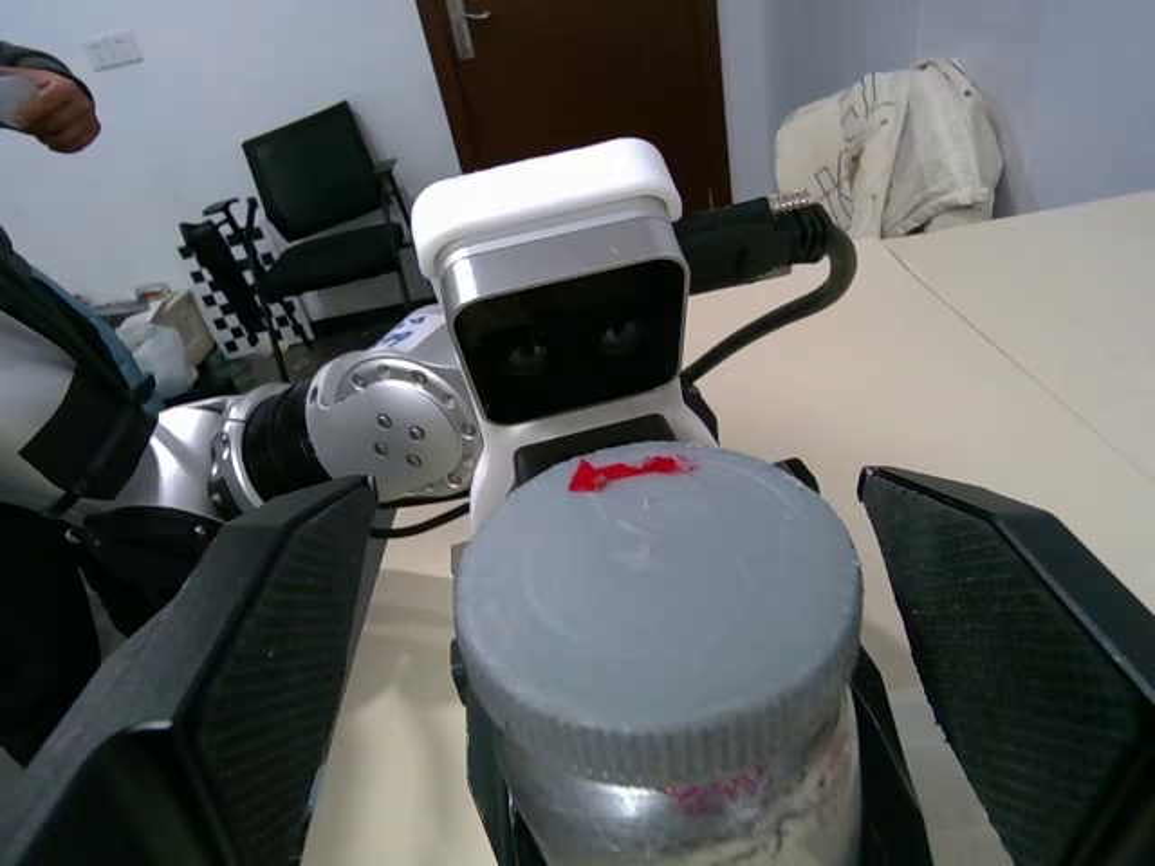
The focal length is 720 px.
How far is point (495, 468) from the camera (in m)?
0.154
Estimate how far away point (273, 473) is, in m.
0.253
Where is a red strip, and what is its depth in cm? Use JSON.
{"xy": [591, 479], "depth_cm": 9.1}
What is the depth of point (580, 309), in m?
0.121
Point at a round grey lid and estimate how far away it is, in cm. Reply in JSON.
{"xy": [659, 621], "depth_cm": 7.0}
